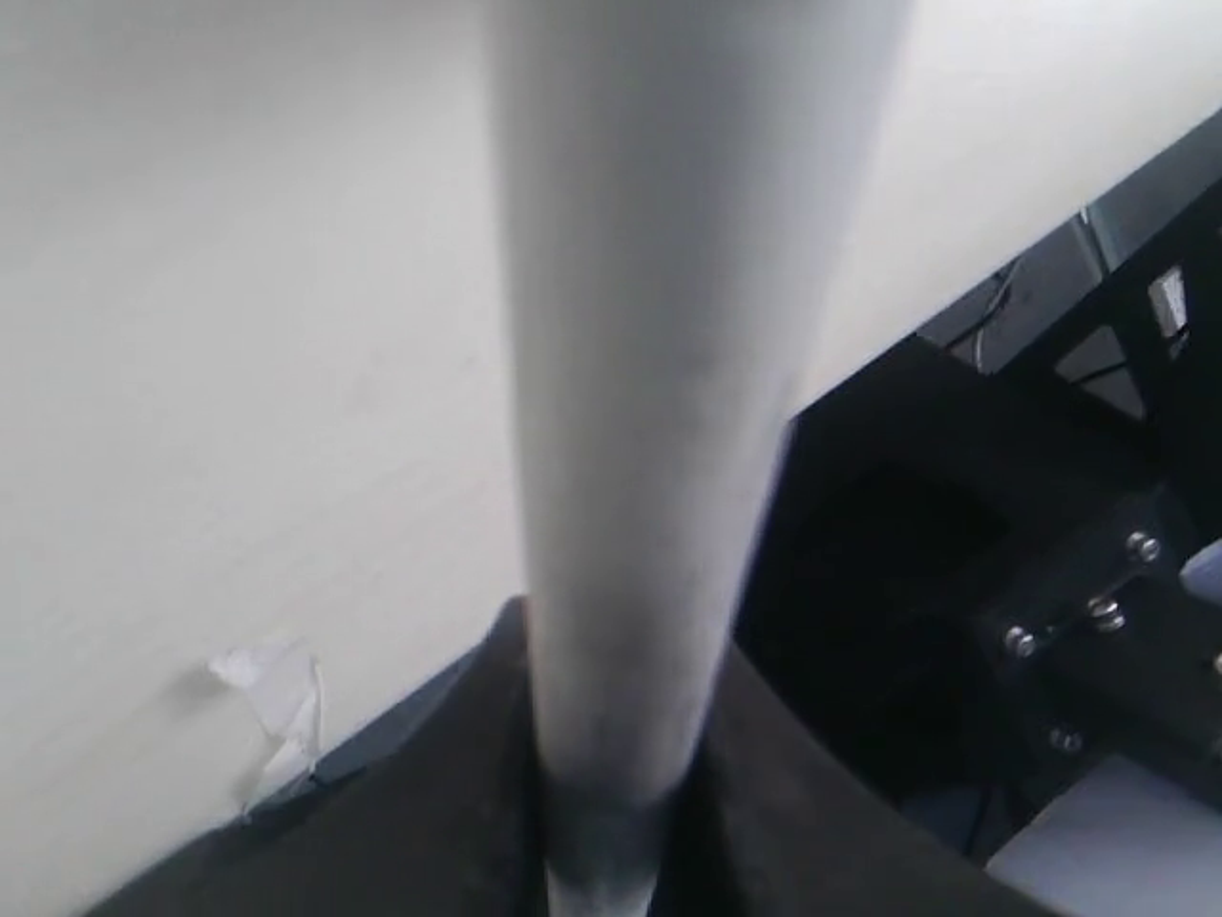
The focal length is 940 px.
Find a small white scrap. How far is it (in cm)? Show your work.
Pixel: (277, 677)
Edge pixels: (257, 643), (292, 780)
Apparent span = √((292 - 257)² + (780 - 643)²) = 141 px
Real span ≈ 3.9 cm
Depth = focal length · real span / apparent span = 940 · 3.9 / 141 = 26.0 cm
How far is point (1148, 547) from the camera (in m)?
0.284
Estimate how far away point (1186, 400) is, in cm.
43.7
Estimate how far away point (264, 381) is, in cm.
23.2
